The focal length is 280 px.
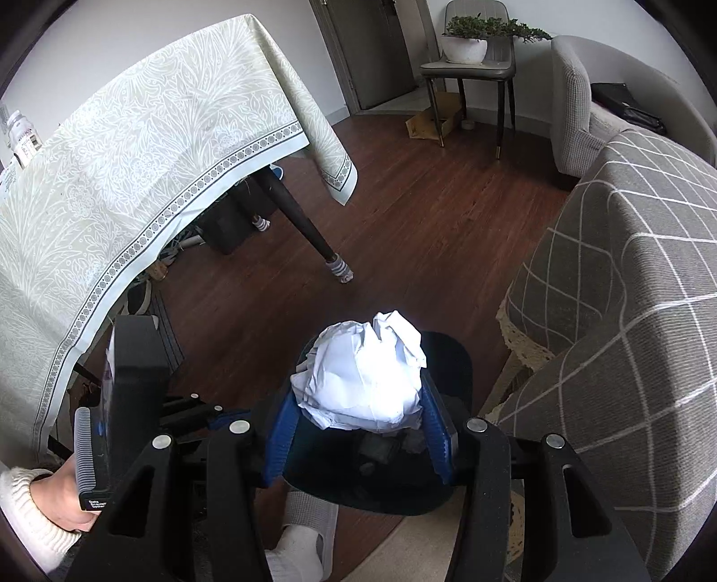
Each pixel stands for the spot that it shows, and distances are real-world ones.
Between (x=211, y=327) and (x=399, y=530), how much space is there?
827 mm

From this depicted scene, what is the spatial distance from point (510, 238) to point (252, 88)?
0.777m

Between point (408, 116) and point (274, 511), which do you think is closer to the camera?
point (274, 511)

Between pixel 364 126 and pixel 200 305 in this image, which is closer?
pixel 200 305

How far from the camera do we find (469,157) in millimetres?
1064

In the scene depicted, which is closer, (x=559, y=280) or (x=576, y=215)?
(x=576, y=215)

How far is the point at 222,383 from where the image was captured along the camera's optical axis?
0.712 metres

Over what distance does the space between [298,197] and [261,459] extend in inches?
50.30

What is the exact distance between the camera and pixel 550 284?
16.6 centimetres

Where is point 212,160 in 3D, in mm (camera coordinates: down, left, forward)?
(-221, 227, 345)

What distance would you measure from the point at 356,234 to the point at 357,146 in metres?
0.824

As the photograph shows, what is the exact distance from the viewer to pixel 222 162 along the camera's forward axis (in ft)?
1.175

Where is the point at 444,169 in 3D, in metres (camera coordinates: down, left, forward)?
(-0.573, -0.372, 1.046)

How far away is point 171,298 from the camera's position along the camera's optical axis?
104.5 cm

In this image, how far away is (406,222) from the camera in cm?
89.4

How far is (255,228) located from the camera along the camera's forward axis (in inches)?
43.55

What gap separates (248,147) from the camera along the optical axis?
366 millimetres

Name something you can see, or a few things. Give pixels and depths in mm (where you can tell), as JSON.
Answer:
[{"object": "crumpled white paper ball", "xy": [363, 376], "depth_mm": 88}, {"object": "pale green cloth", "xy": [134, 156]}, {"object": "bin", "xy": [453, 363], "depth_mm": 317}]
